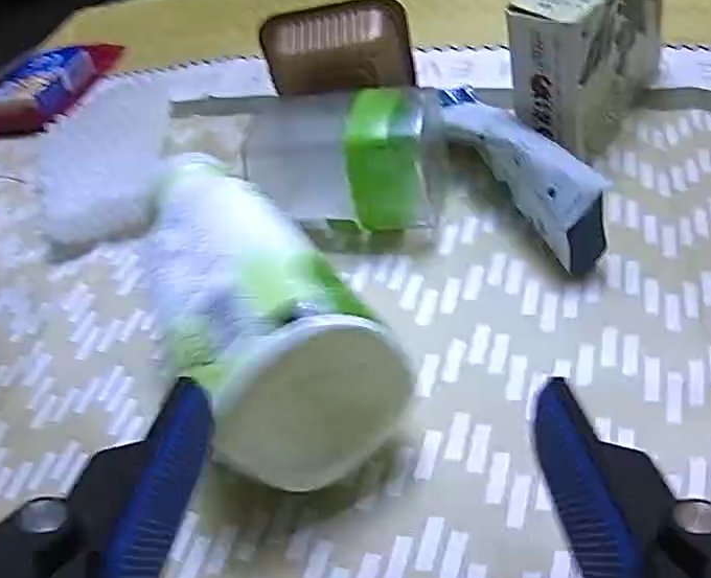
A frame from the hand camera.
Of the two, the point at x=533, y=176 and point x=657, y=128, which one is farther back?
=> Point x=657, y=128.
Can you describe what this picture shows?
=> Two dark gripper fingers reach toward a white-and-green container lying on a patterned surface, with various packages and containers behind it.
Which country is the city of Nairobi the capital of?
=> Kenya
Checking: how far is the white foam sheet at x=99, y=176 from my camera right now? A rough figure will do.
=> About 30 cm.
Let me know the depth of the upright box at x=586, y=40. A rough figure will do.
=> About 23 cm.
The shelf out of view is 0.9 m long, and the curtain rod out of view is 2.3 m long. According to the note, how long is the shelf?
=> 0.9 m
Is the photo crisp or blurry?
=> Rather blurry
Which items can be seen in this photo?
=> White-and-green container, clear container with green band, brown tray, boxes, red-and-blue packet, gripper fingers
